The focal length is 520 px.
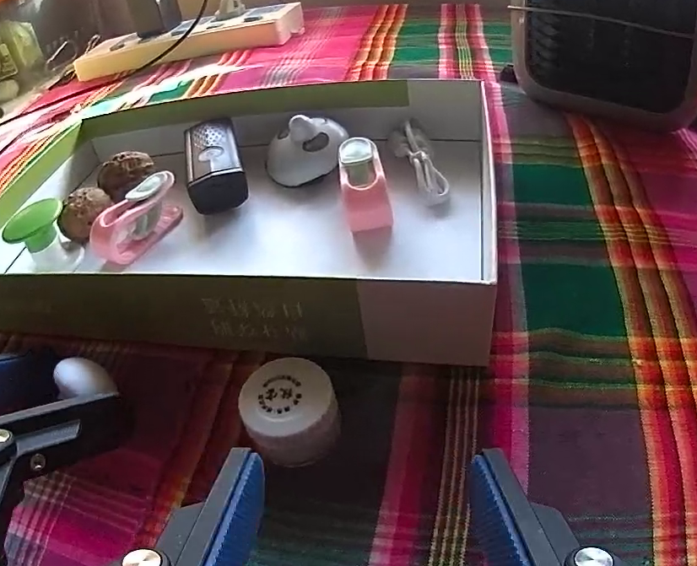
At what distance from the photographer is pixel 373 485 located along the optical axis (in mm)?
135

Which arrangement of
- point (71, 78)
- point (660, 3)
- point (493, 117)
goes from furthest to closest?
point (71, 78), point (493, 117), point (660, 3)

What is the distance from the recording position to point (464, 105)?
0.244 m

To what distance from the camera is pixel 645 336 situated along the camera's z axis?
6.16 inches

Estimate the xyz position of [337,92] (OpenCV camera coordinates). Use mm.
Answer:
(-6, -97, 253)

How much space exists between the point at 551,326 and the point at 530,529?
0.320 feet

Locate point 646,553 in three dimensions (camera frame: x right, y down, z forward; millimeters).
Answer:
(78, 69, 106)

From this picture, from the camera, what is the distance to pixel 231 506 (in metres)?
0.093

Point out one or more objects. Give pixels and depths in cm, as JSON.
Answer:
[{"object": "little round jar", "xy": [290, 411], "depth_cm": 13.4}]

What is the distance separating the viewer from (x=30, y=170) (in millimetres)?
248

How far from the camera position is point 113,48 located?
48.2 cm

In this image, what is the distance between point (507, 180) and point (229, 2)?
383 mm

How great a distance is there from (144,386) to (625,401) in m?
0.160

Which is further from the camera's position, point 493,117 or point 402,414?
point 493,117

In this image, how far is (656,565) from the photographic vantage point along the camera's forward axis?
103 millimetres

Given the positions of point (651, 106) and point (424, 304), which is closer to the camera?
point (424, 304)

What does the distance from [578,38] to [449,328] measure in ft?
0.654

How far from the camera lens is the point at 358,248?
20.6 cm
